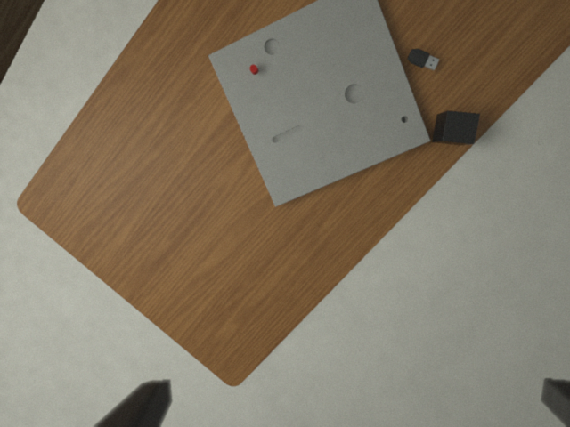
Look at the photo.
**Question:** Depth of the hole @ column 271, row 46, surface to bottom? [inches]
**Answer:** 0.2 inches.

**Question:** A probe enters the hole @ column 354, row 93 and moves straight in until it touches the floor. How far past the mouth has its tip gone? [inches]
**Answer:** 0.2 inches.

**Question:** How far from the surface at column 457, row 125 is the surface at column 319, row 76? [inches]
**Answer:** 6.1 inches.

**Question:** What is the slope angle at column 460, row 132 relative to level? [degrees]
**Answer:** 0 degrees.

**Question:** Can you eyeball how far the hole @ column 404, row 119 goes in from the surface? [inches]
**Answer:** 0.4 inches.

